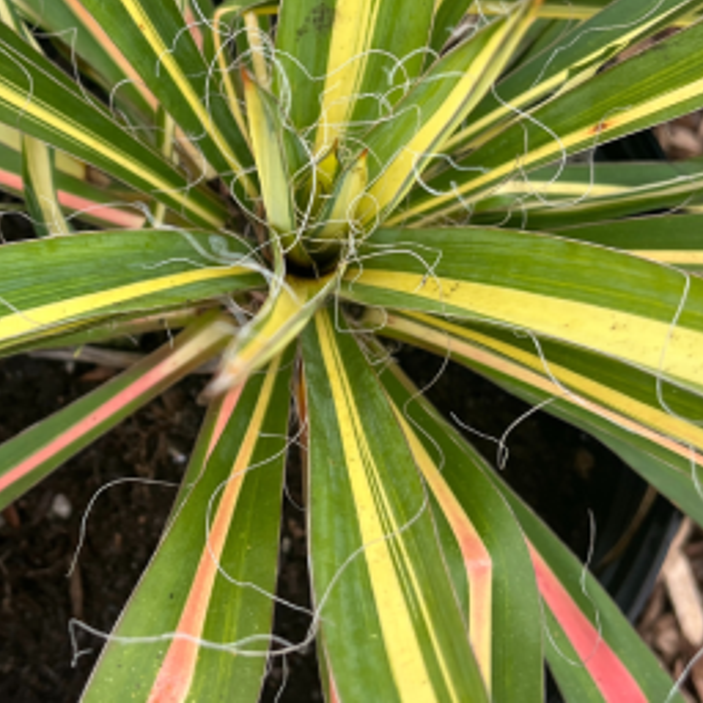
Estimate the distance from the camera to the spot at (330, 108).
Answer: 28.9 cm.
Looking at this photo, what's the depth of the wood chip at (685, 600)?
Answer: 46.8 cm.
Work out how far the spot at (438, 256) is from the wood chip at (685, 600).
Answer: 28.9 cm.
